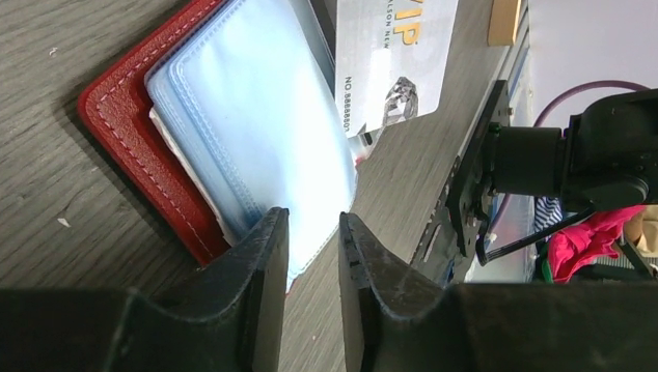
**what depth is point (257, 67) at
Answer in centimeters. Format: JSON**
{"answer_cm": 13.2}

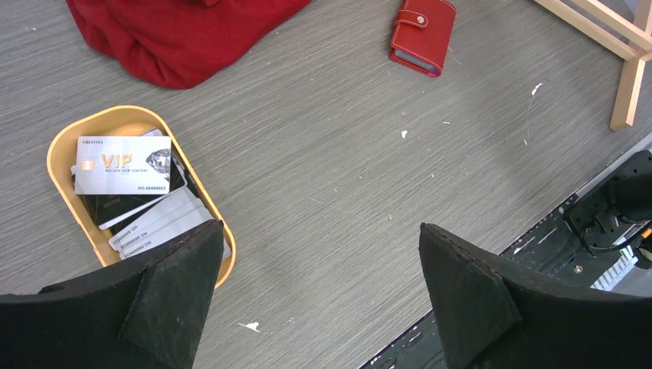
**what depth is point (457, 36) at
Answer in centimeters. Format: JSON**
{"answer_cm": 46.3}

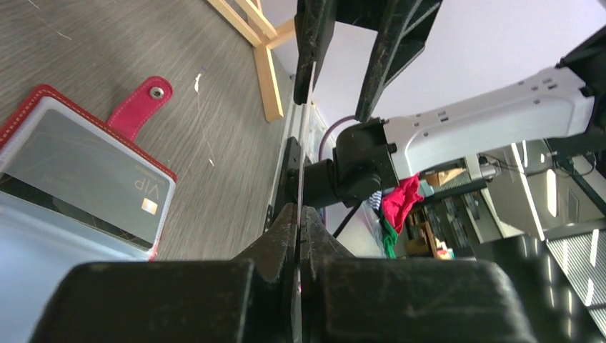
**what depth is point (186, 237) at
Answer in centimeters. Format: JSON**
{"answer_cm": 24.1}

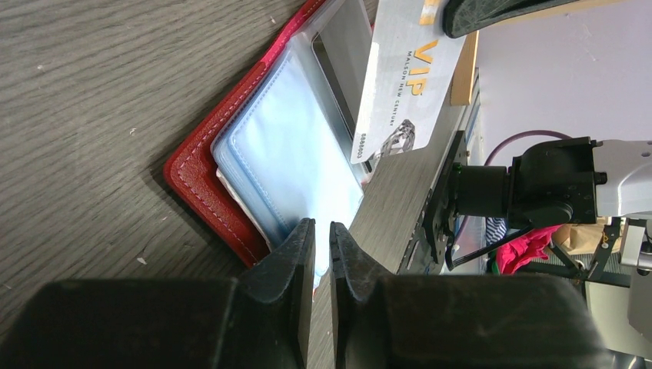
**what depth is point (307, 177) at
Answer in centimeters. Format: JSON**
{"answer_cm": 14.7}

